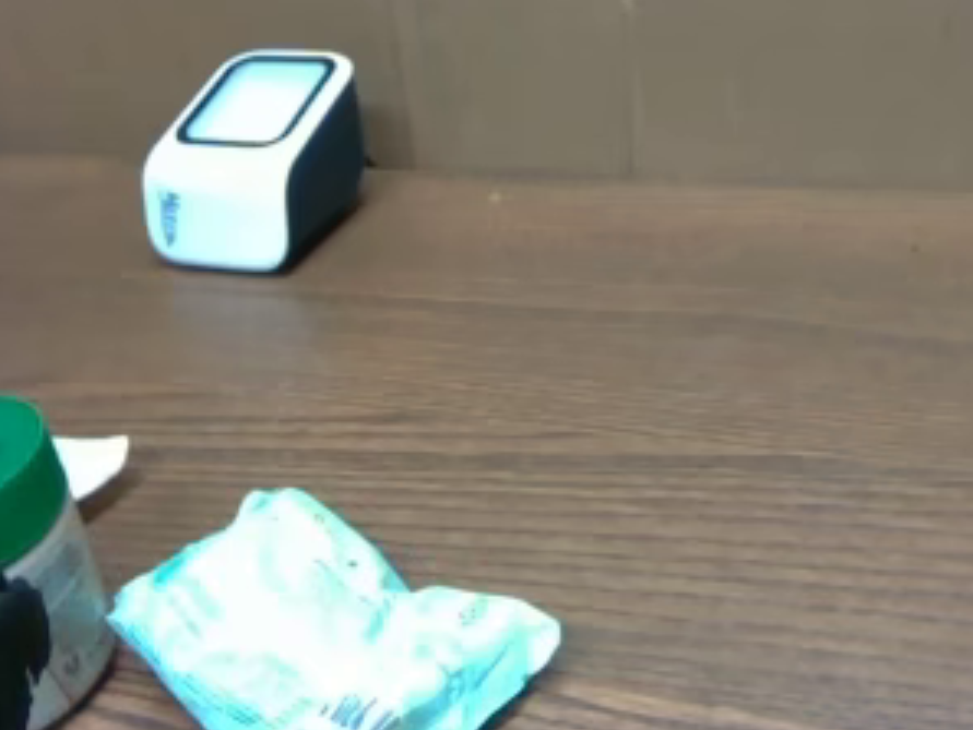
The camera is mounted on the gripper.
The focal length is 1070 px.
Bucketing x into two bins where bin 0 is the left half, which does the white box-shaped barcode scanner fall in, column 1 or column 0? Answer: Column 0.
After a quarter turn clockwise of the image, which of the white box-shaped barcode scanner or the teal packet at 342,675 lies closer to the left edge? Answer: The teal packet.
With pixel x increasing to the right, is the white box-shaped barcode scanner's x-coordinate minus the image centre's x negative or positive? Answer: Negative.
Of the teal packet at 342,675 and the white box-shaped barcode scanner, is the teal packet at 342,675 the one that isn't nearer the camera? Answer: No.
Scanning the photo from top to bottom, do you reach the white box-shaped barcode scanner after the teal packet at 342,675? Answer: No.
